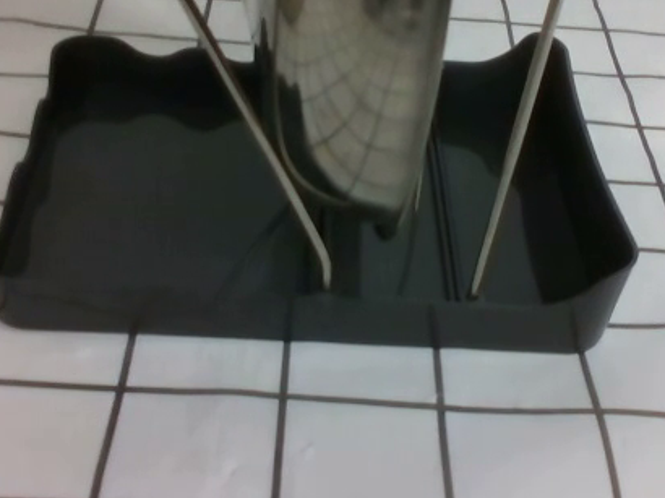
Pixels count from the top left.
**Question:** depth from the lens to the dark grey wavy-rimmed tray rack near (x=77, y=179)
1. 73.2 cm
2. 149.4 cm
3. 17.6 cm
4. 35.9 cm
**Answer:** 4

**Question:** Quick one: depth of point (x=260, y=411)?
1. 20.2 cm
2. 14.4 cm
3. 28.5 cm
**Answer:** 3

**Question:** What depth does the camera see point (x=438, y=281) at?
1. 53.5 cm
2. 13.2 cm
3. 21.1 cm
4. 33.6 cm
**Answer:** 4

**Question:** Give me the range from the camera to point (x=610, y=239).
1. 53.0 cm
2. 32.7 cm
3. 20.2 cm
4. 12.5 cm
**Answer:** 2

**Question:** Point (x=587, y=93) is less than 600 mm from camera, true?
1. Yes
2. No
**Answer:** 1

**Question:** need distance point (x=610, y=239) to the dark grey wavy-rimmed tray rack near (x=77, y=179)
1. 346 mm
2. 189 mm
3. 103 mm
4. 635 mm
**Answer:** 2

